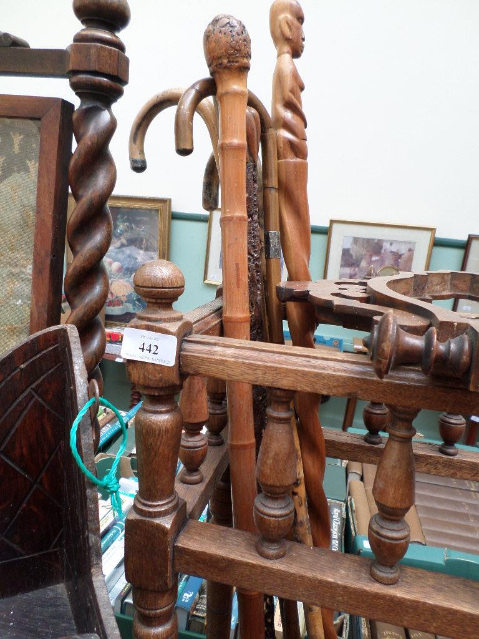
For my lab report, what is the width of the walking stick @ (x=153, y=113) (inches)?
Around 4.3 in.
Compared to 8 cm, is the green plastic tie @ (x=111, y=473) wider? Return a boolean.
False
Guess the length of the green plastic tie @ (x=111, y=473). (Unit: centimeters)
Around 10.4 cm.
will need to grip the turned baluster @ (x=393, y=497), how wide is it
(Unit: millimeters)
Around 37 mm.
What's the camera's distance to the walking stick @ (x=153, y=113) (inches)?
Around 27.6 in.
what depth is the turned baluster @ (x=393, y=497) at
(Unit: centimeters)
Around 52.9 cm.
